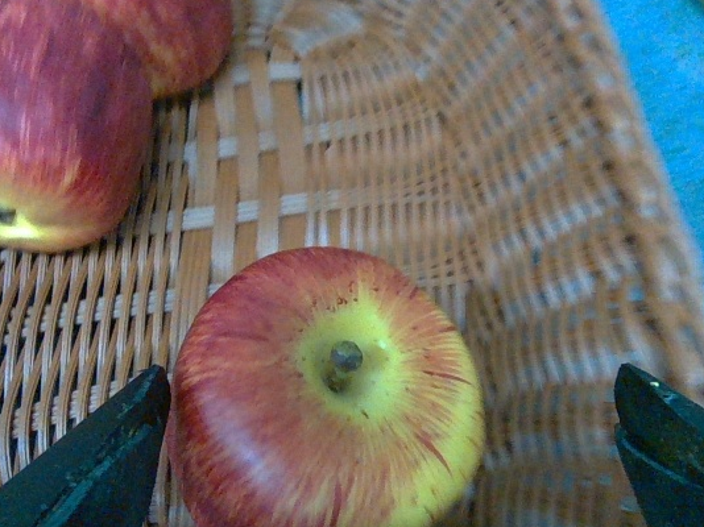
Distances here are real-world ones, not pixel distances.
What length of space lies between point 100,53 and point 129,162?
31 millimetres

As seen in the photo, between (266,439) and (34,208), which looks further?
(34,208)

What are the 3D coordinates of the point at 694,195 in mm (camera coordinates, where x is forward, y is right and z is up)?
(230, 148, 29)

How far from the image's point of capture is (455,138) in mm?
208

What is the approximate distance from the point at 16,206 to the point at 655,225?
0.17 metres

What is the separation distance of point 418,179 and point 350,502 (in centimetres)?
13.6

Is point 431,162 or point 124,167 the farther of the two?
point 431,162

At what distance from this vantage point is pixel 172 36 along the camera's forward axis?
0.564 ft

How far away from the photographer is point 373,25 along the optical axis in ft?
0.77

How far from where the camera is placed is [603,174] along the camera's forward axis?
0.15 m

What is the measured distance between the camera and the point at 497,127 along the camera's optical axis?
19.1 cm

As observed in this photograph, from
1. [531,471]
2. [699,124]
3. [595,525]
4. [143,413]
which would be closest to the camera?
[143,413]

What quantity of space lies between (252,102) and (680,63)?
0.21m

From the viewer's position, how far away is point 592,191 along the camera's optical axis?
0.15 meters

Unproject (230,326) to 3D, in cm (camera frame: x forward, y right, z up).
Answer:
(10.5, -2.4, -1.2)

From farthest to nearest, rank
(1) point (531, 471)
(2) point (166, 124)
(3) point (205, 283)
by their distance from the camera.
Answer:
(2) point (166, 124)
(3) point (205, 283)
(1) point (531, 471)

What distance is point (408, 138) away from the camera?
21.2 cm

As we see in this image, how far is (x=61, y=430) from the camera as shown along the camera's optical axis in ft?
0.49

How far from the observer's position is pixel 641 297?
0.445 feet

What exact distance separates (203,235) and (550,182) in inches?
4.66

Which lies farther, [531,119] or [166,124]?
[166,124]

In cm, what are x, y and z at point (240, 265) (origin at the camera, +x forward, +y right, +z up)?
(18.2, -3.9, -0.1)

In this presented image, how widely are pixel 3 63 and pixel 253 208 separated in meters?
0.09
